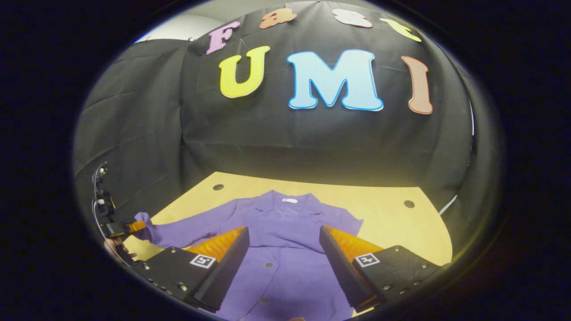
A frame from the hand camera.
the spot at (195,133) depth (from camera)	0.750 meters
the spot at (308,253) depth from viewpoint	0.267 meters
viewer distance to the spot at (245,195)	0.560 meters
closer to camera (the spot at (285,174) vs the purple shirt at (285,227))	the purple shirt at (285,227)
